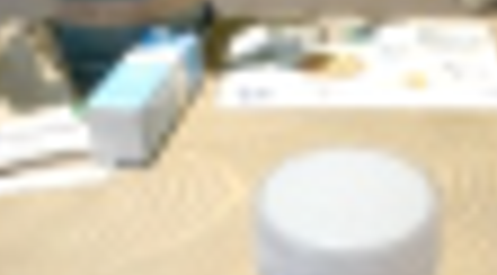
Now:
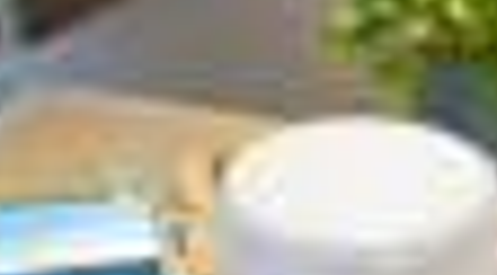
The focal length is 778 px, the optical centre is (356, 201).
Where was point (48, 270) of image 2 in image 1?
out of view
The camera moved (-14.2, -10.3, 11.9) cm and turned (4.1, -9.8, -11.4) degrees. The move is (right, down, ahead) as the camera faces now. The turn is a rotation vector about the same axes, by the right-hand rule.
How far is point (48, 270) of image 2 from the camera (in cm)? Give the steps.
Same point in image 1: out of view, so can't triangulate
Estimated depth: about 37.7 cm
